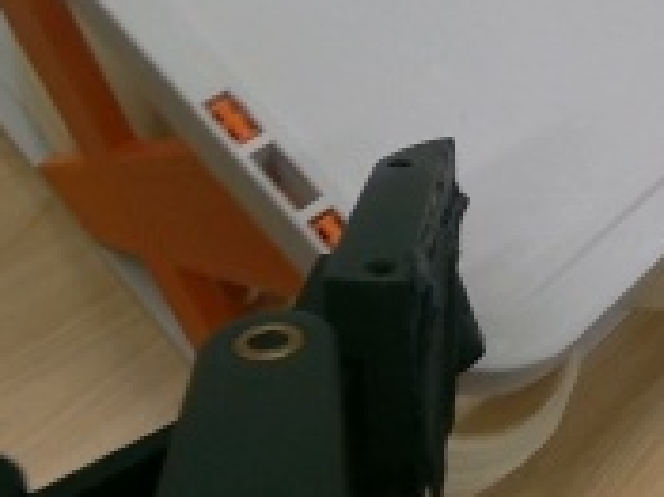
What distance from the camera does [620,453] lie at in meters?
0.288

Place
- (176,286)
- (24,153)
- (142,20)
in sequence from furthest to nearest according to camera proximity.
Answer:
(24,153), (176,286), (142,20)

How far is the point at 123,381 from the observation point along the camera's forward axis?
0.293 meters

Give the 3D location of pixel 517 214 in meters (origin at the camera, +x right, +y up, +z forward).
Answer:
(0.031, 0.006, 0.134)

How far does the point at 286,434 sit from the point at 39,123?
10.86 inches

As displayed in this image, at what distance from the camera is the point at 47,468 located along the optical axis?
0.918 feet

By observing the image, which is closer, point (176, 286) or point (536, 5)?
point (536, 5)

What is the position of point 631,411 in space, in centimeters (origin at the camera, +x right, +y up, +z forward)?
(11.1, -6.1, 29.4)

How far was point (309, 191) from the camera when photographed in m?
0.132

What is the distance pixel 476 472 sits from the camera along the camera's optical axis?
0.233 metres

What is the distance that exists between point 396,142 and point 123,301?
0.613ft

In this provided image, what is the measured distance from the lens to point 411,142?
140mm

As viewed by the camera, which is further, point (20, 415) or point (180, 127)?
point (20, 415)

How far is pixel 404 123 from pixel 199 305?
0.104 m

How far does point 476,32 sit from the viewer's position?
0.497 feet

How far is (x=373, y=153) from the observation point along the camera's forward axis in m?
0.138

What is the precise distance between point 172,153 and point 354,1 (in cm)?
4.6

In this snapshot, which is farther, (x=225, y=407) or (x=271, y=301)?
(x=271, y=301)

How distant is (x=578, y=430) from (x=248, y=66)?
0.204 m

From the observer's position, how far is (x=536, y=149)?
14.0 cm

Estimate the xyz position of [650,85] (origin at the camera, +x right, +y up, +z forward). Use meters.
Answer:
(0.061, 0.031, 0.148)

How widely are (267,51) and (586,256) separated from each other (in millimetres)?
64

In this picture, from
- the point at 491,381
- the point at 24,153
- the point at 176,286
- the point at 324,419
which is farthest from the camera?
the point at 24,153
